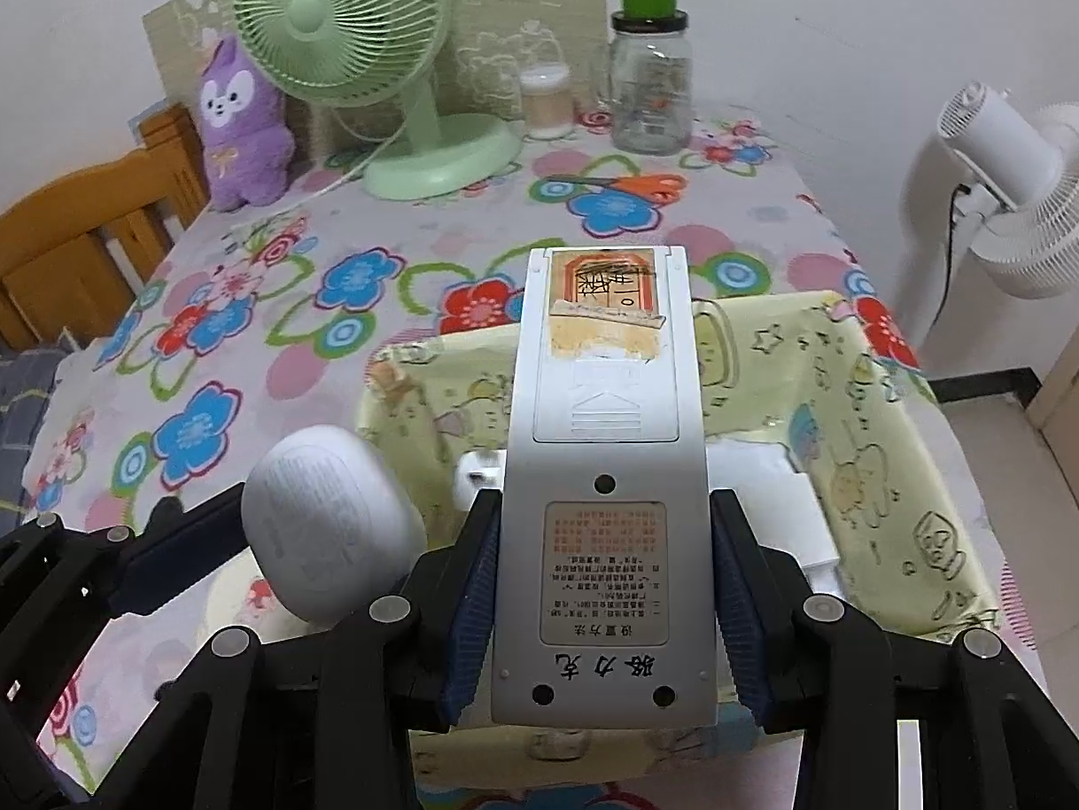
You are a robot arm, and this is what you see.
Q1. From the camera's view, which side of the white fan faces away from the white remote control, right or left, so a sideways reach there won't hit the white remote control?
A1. Right.

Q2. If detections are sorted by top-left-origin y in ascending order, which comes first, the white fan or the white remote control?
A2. The white fan.

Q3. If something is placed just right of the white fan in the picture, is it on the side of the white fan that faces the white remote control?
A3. No.

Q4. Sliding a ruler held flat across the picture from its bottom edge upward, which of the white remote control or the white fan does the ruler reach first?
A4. The white remote control.

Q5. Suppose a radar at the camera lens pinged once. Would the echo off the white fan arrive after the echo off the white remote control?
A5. Yes.

